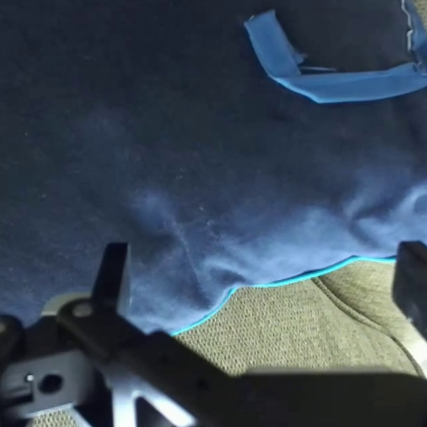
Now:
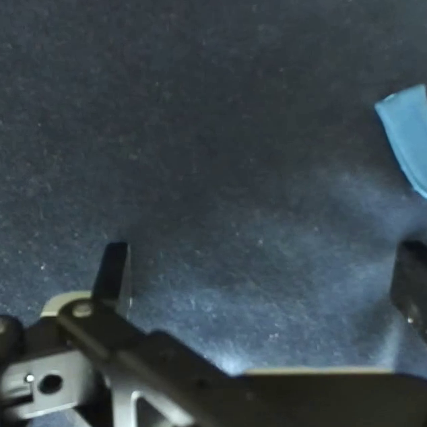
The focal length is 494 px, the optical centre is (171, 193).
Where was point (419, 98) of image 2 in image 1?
[271, 17]
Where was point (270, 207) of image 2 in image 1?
[178, 90]
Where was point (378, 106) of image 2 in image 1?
[245, 23]
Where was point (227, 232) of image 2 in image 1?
[150, 107]
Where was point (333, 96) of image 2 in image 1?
[218, 17]
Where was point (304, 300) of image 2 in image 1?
[201, 150]
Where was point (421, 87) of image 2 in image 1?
[272, 10]
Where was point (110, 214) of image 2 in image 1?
[72, 98]
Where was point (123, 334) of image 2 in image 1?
on the gripper
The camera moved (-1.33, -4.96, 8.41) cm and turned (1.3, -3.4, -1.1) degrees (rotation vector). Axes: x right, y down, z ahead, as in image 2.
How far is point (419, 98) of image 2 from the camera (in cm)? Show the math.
Same point in image 1: (271, 17)
Lens distortion: small
Without the rotation = (271, 17) rotated by (-1.3, 3.4, 1.1) degrees = (304, 29)
Shift in x = 304 - 419 = -115 px
Pixels from centre = 304 - 171 = 133 px
Depth = (focal length * move right - pixels from centre * move ahead) / shift = (494 * (-1.33) - 133 * 8.41) / (-115) = (-657.02 - 1118.53) / (-115) = -1775.55 / (-115) = 15.4 cm
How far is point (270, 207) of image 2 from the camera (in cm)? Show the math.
Same point in image 1: (178, 90)
Lens distortion: small
Without the rotation = (178, 90) rotated by (-1.3, 3.4, 1.1) degrees = (209, 102)
Shift in y = 102 - 207 = -105 px
Pixels from centre = 102 - 193 = -91 px
Depth = (focal length * move down - pixels from centre * move ahead) / shift = (494 * (-4.96) - (-91) * 8.41) / (-105) = (-2450.24 - (-765.31)) / (-105) = -1684.93 / (-105) = 16.0 cm
